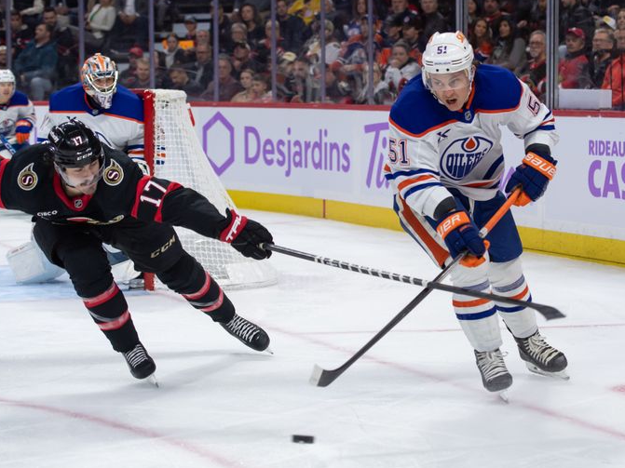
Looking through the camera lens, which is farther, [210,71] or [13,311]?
[210,71]

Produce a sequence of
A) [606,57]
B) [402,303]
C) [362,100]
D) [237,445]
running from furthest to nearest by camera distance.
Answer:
1. [362,100]
2. [606,57]
3. [402,303]
4. [237,445]

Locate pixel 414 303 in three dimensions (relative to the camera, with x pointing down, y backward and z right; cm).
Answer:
(20, -636, 30)

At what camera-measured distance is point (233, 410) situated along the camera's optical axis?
20.2ft

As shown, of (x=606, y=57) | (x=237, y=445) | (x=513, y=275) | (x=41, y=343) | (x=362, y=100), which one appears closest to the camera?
(x=237, y=445)

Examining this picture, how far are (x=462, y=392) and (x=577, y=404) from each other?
0.42 metres

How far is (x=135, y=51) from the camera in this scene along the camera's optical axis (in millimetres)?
19260

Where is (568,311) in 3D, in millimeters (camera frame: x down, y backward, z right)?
(323, -9108, 1071)

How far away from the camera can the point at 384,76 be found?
15499 millimetres

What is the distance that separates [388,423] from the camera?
5864 millimetres

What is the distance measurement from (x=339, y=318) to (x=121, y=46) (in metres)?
10.9

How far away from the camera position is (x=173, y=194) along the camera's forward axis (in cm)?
628

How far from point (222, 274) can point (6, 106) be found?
756 cm

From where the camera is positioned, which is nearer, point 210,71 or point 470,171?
point 470,171

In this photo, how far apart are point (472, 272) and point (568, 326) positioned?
7.86 feet

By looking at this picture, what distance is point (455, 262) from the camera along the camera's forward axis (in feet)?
19.8

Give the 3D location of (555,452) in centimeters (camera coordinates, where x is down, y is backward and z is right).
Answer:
(53, -530, 59)

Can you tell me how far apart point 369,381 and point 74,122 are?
1.32m

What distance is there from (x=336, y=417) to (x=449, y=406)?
386mm

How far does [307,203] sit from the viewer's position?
15885 mm

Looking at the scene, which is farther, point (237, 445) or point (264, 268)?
point (264, 268)

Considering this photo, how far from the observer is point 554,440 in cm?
550

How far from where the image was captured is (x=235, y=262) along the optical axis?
10416 millimetres
